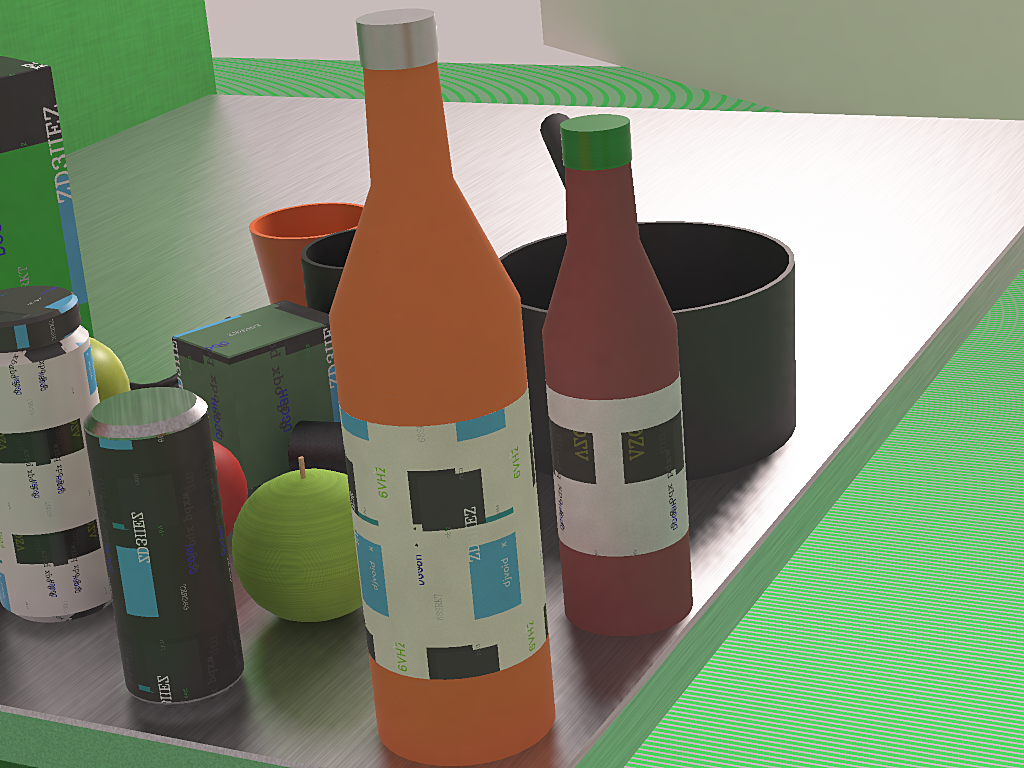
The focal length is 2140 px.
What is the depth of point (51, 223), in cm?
129.7
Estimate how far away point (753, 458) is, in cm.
114.2
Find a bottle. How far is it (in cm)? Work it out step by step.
Position in the image: (614, 402)
Edge pixels: (593, 115), (633, 635)
Size in the image = sqrt((633 - 593)**2 + (635 - 115)**2) = 522 px
Actual size ~ 23.5 cm
Depth = focal length * actual size / size in the image = 2140 * 23.5 / 522 = 96.3 cm
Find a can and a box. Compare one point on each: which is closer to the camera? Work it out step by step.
Can: at (165, 545), depth ~ 90.9 cm
Box: at (261, 381), depth ~ 115.4 cm
Comparison: 90.9 < 115.4
Closer to the camera: can
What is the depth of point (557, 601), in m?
1.007
